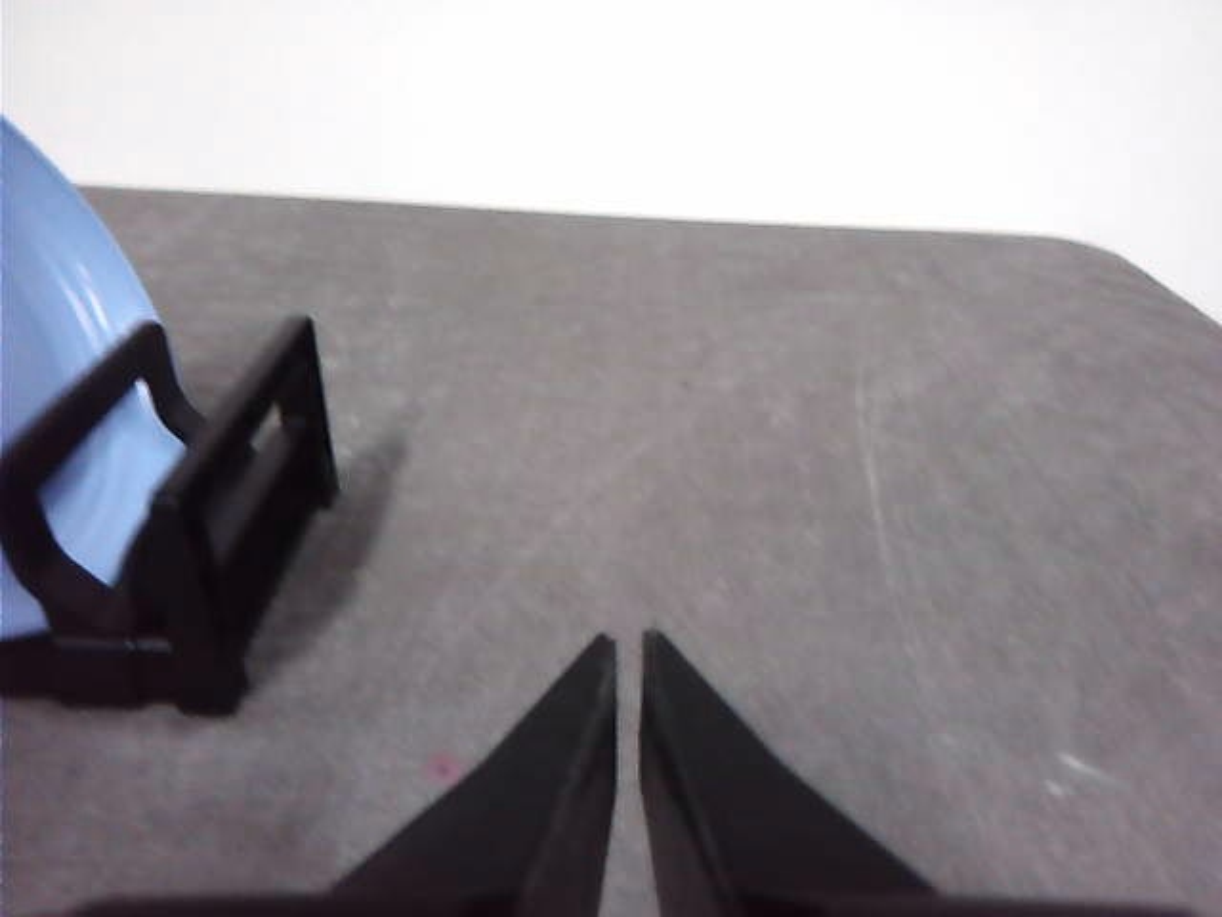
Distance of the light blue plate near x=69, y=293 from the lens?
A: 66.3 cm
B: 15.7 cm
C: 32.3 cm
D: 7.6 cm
C
